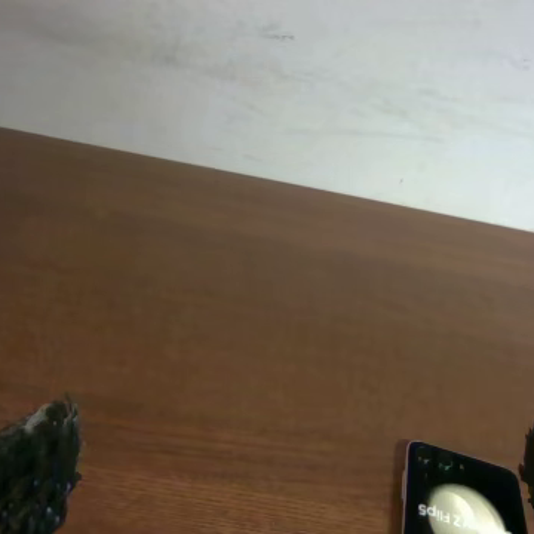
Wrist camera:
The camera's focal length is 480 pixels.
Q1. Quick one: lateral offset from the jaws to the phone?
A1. 9.0 centimetres to the right

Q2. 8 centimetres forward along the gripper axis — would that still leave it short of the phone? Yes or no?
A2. yes

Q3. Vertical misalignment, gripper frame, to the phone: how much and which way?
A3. 17.3 centimetres down

